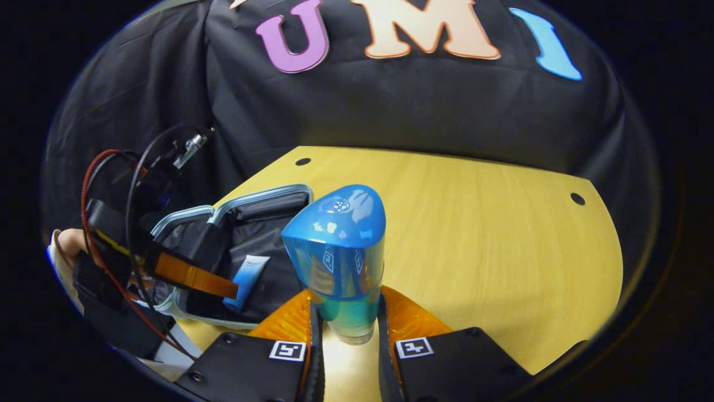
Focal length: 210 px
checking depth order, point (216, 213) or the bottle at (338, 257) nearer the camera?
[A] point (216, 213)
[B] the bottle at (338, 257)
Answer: [B] the bottle at (338, 257)
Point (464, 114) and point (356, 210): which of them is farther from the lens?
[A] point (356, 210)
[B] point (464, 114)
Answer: [B] point (464, 114)
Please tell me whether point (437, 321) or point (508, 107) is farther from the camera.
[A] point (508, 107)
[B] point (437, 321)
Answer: [A] point (508, 107)
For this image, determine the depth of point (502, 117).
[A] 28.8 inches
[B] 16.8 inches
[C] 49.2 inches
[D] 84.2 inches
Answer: [B] 16.8 inches
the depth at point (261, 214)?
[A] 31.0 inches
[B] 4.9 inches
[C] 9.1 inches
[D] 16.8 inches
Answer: [D] 16.8 inches
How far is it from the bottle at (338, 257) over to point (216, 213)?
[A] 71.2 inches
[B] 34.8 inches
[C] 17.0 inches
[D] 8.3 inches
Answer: [C] 17.0 inches
